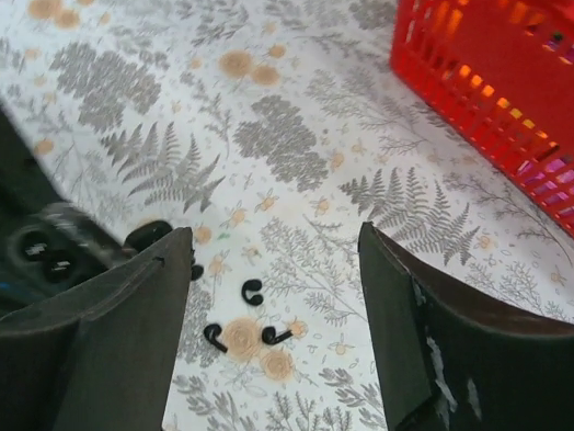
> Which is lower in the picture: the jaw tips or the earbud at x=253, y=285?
the earbud at x=253, y=285
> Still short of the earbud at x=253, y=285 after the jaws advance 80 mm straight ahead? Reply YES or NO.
YES
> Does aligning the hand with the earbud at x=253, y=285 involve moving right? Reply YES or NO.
NO
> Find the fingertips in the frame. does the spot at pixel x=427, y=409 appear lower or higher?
lower
